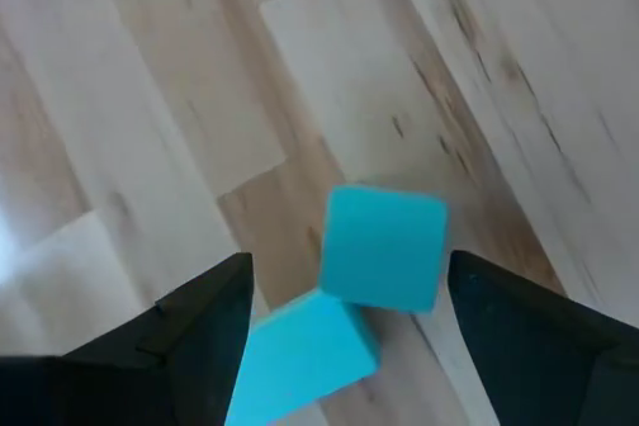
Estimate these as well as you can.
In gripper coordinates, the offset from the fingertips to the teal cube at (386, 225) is 0.006 metres to the right, 0.016 metres up and 0.004 metres back.
